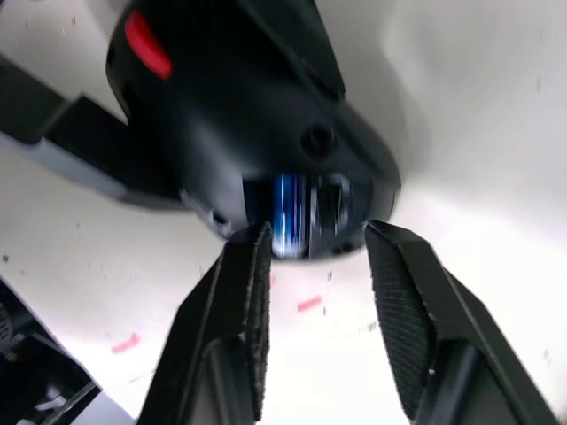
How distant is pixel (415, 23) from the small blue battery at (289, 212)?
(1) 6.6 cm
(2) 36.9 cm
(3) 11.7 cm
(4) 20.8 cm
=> (1)
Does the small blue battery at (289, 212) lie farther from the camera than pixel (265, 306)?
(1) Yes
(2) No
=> (1)
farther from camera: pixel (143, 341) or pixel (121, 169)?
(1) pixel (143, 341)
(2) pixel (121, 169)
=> (1)
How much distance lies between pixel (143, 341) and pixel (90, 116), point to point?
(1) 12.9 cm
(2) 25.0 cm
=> (1)
